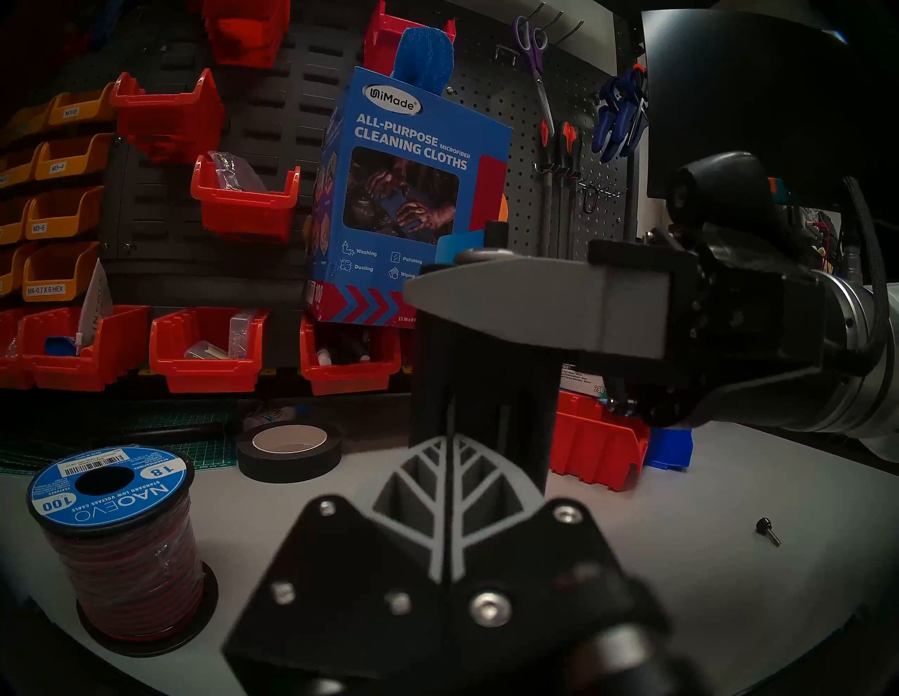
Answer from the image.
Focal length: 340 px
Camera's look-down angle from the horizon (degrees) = 8
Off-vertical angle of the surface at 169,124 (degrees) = 58
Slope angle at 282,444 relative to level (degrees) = 3
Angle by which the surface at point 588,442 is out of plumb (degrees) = 10
